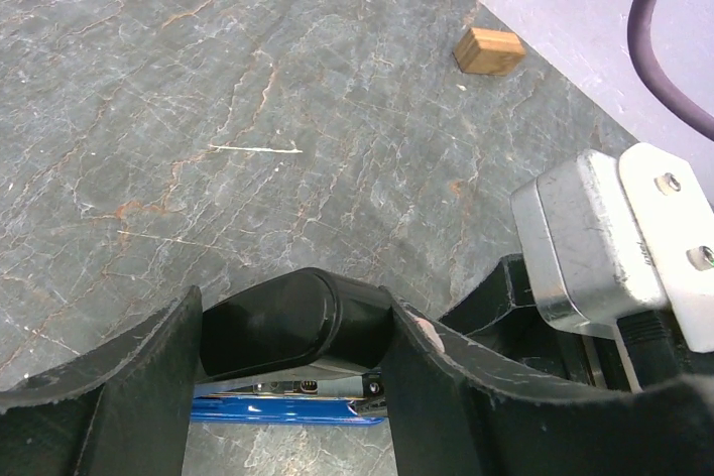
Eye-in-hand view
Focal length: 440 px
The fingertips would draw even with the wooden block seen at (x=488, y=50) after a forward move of 322 millimetres.
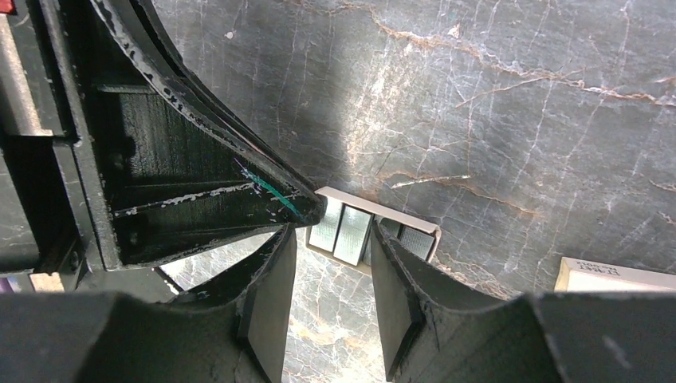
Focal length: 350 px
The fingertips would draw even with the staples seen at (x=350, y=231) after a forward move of 7 millimetres.
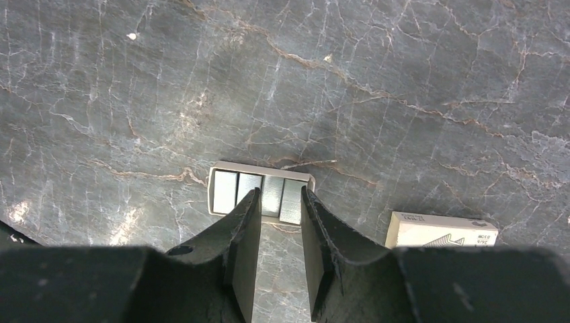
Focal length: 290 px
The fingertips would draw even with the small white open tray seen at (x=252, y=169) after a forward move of 21 millimetres.
